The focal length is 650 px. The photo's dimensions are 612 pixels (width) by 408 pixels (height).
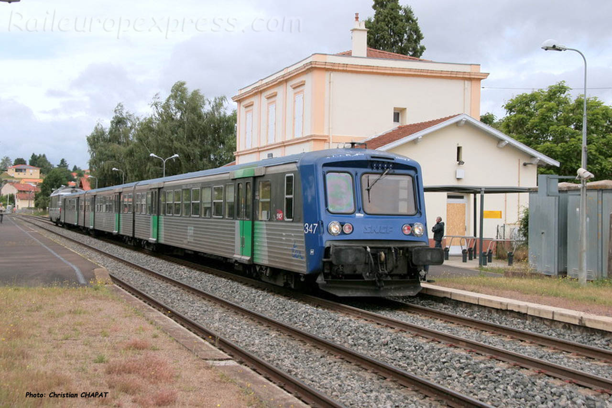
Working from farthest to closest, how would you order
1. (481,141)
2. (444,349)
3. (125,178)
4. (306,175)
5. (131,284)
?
(125,178)
(481,141)
(131,284)
(306,175)
(444,349)

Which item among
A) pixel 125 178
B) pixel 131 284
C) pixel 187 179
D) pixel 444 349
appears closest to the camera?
pixel 444 349

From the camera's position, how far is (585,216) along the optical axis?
14188mm

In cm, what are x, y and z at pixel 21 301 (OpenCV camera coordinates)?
(-486, 167, 1105)

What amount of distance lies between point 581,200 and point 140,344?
1059cm

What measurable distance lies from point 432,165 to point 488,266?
6138 mm

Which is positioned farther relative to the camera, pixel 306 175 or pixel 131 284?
pixel 131 284

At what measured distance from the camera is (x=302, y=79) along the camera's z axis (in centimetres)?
3072

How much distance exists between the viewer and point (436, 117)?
31.8 meters

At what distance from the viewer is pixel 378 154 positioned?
41.5 ft

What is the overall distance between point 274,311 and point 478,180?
1565 cm

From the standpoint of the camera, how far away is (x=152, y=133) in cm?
5588

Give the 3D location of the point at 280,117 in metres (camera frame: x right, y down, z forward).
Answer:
(-1.29, -4.47, 33.25)

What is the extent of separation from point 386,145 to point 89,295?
13107 mm

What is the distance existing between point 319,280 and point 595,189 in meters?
7.76

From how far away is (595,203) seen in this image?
15.2m

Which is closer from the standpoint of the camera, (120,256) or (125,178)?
(120,256)

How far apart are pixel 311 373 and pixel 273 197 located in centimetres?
659

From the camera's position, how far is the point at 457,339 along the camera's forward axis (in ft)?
29.2

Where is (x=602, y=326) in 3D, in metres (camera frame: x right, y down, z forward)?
(4.40, 1.81, 9.59)

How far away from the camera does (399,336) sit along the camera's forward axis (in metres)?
9.37

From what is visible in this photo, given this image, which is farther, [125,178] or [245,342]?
[125,178]

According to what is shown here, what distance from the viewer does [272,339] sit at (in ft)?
30.6
